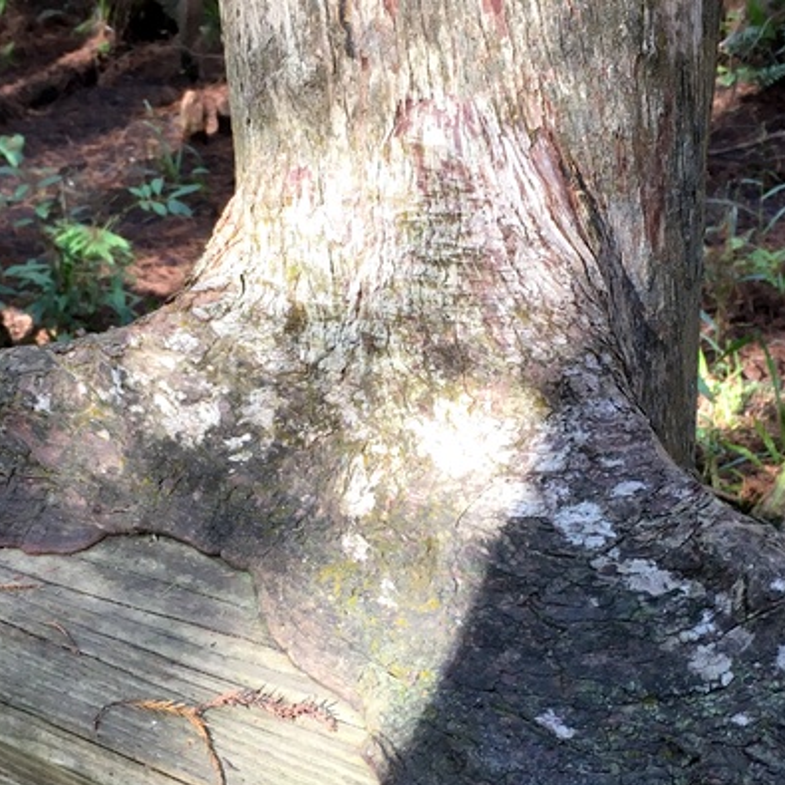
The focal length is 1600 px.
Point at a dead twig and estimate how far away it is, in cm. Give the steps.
Location: (227, 702)
Edge pixels: (94, 726), (334, 716)
Apparent span = √((334 − 94)² + (726 − 716)²) = 240 px
Actual span ≈ 8.0 cm
Distance from the camera = focal length × actual span / apparent span = 1600 × 8.0 / 240 = 53.3 cm
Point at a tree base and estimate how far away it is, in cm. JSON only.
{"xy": [529, 613], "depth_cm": 53.1}
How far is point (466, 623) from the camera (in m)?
0.54
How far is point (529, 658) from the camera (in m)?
0.52
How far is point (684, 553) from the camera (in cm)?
53.7
